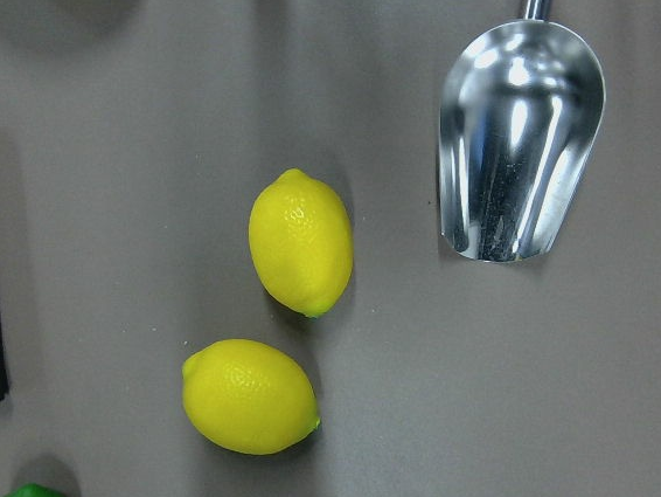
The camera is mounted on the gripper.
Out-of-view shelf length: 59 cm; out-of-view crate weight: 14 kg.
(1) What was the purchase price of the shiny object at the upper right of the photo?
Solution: The price of that object cannot be determined from the photo.
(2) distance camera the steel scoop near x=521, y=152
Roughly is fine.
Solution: About 337 millimeters.
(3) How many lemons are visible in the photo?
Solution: There are two lemons visible in the photo.
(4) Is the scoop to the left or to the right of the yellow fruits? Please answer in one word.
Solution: Right
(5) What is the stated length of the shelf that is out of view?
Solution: The stated length of the shelf is 59 cm.
